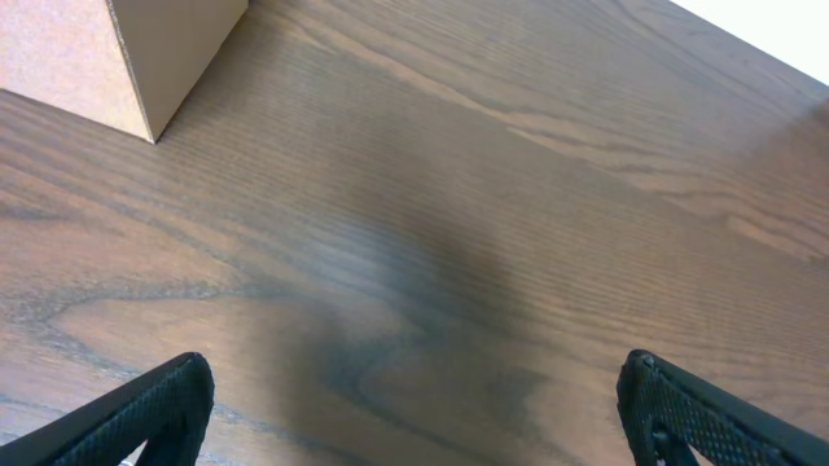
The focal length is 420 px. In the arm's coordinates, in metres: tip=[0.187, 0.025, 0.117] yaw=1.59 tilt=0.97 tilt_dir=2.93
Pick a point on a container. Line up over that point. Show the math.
Container: pixel (118, 53)
Where the gripper would land: (325, 425)
Error right in the picture ≈ -0.114 m
Error up in the picture ≈ 0.139 m
Picture right, in the arm's axes = (cos(yaw), sin(yaw)) = (cos(1.59), sin(1.59)) = (-0.019, 1.000)
Picture up, in the arm's axes = (-sin(yaw), cos(yaw)) = (-1.000, -0.019)
Move = error right * picture right + error up * picture up = -0.114 * (-0.019, 1.000) + 0.139 * (-1.000, -0.019) = (-0.137, -0.117) m
Goal = tip + move = (0.187, 0.025) + (-0.137, -0.117) = (0.050, -0.092) m
Distance to move = sqrt((-0.137)^2 + (-0.117)^2) = 0.180 m
Lined up before moving (within 0.02 m)? 0.180 >= 0.02, so no
